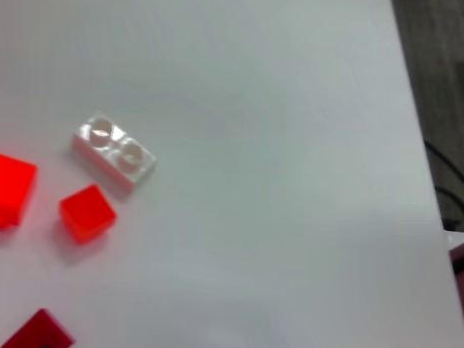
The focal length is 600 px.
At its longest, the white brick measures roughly 3.2 centimetres.
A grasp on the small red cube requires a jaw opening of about 1.8 centimetres.
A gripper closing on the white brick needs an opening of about 1.7 centimetres.
